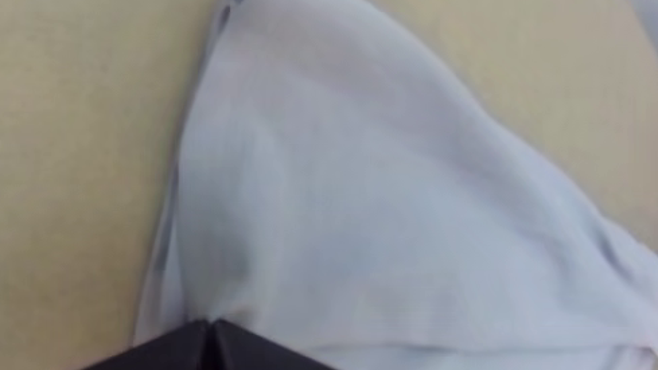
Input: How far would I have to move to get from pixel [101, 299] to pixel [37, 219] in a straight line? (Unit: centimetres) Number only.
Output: 3.1
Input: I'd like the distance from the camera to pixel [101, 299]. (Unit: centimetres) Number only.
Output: 12.1
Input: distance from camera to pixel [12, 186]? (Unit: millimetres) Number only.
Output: 107
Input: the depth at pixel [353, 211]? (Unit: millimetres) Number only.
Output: 165
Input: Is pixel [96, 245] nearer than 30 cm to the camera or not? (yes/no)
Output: yes
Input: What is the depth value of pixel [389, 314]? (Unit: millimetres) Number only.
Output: 174
